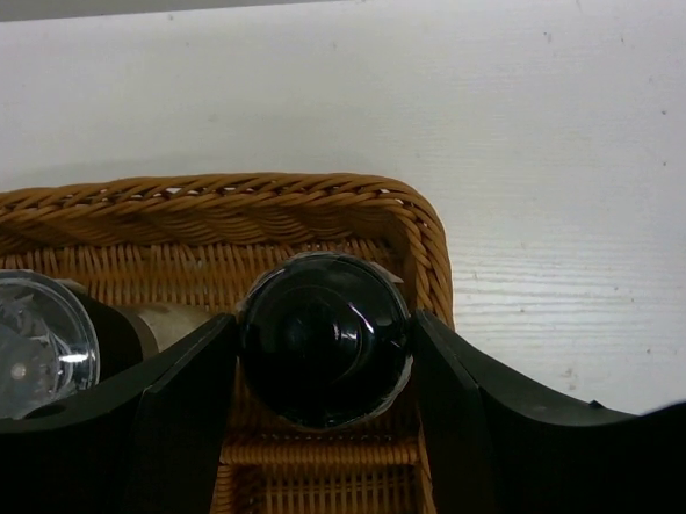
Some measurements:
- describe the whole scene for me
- A brown wicker basket sits on a whitish surface, seen from above. Two black gripper fingers are on either side of a glossy, round black-topped object in the basket. Another round item with a clear, shiny top is partly visible at the left edge.
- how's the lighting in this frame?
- Fairly dim, with the gripper in deep shadow.
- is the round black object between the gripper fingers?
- Yes, it's between them.
- Q: distance between the point at 325,331 and the surface at 659,273 (meters)?
- Straight-line distance, the point at 325,331 to the surface at 659,273: 0.224 meters.
- Please identify which of the point at 325,331 and the surface at 512,106 is nearest the camera.
- In the depth comparison of the point at 325,331 and the surface at 512,106, the closer one is the point at 325,331.
- Give an estimate of the distance between the surface at 554,236 and the brown wicker tray at 255,196. Use meters.
- Going straight from the surface at 554,236 to the brown wicker tray at 255,196 covers 0.171 meters.
- Which is the more faraway one, the brown wicker tray at 255,196 or the surface at 122,388?
- Seen from the camera, of the brown wicker tray at 255,196 and the surface at 122,388 the further one is the brown wicker tray at 255,196.
